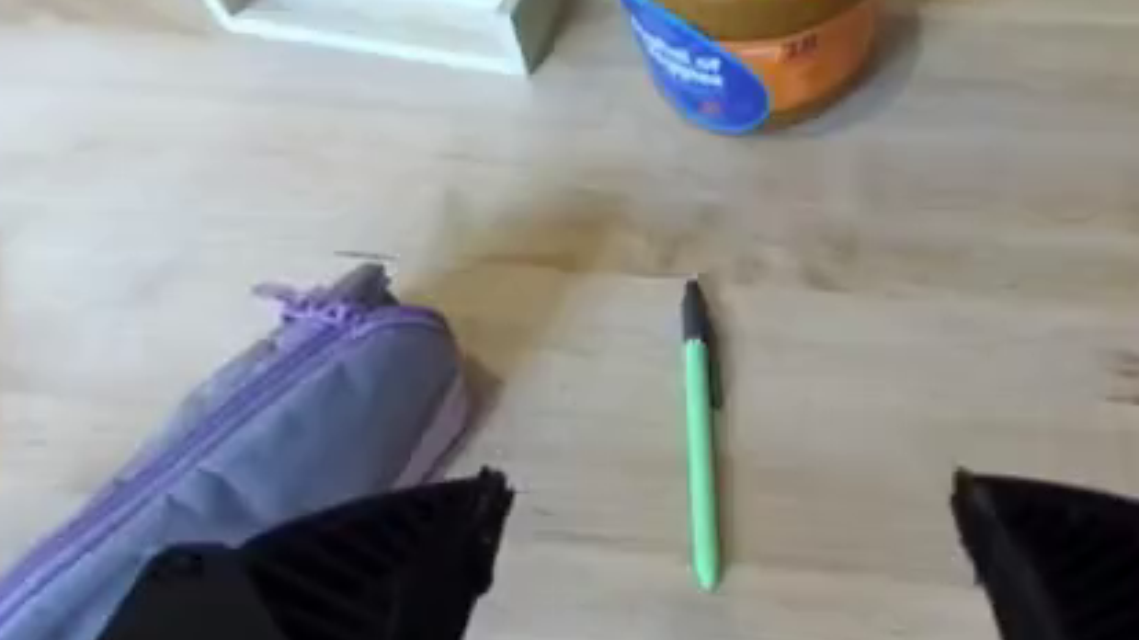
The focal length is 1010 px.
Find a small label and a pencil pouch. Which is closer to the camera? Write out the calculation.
Small label: at (704, 81), depth ≈ 47.4 cm
Pencil pouch: at (326, 417), depth ≈ 37.1 cm
Comparison: 37.1 < 47.4
Closer: pencil pouch
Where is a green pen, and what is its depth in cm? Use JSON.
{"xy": [699, 332], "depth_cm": 45.6}
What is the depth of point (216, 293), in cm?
48.8
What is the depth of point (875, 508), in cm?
42.3
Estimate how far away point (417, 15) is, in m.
0.55
